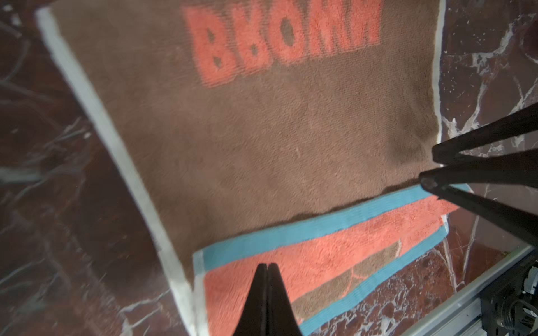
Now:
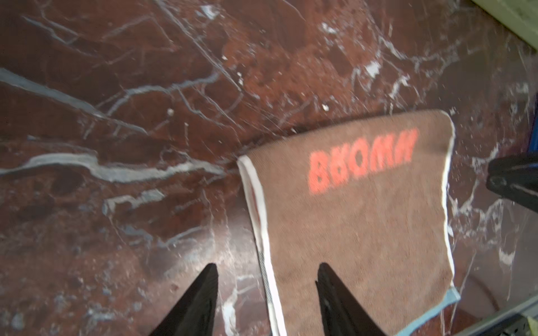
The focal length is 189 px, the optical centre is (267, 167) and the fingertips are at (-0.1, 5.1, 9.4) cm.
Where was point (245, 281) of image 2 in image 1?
[138, 309]
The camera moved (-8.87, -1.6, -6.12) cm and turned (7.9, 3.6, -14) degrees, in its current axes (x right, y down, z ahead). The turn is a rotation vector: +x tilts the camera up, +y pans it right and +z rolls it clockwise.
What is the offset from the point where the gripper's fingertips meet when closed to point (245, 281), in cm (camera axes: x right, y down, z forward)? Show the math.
Same point in image 1: (138, 309)
Lens distortion: small
With the camera's turn undone = (138, 309) rotated by (-7.9, -3.6, 14) degrees = (63, 319)
Shift in x = 63 - 245 = -182 px
Pixels from centre = 63 - 267 = -204 px
Depth = (focal length * move right - pixels from centre * move ahead) / shift = (189 * (-8.87) - (-204) * (-6.12)) / (-182) = (-1676.43 - 1248.48) / (-182) = -2924.91 / (-182) = 16.1 cm
Right of the camera: about -1.9 cm
Down from the camera: about 9.1 cm
From the fingertips = (right, down, depth) - fingertips = (-1.9, 9.1, 16.1) - (-0.1, 5.1, 9.4) = (-1.8, 4.0, 6.7) cm
Would the fingertips close on that exact spot? no
